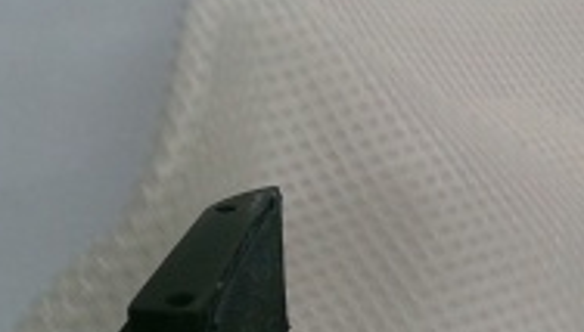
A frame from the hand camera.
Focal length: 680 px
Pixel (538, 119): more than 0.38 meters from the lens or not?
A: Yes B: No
B: No
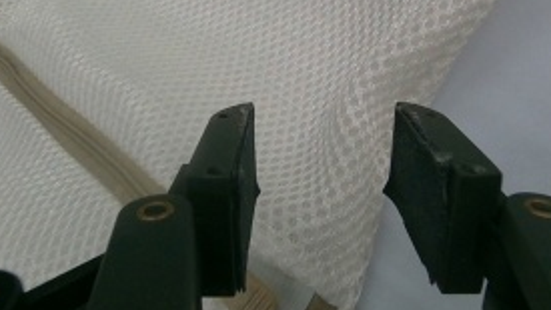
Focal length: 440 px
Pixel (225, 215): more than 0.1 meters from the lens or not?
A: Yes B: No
B: No
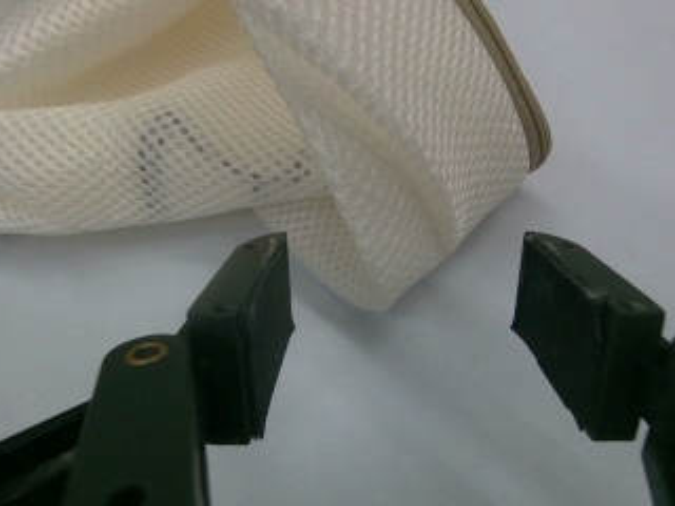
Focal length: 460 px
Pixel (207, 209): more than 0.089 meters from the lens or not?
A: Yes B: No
A: Yes
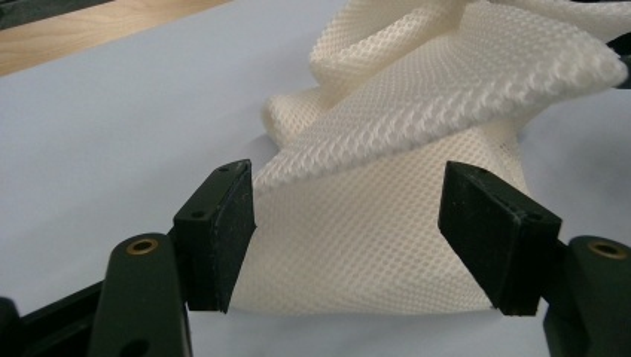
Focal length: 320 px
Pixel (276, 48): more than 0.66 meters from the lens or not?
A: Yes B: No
B: No
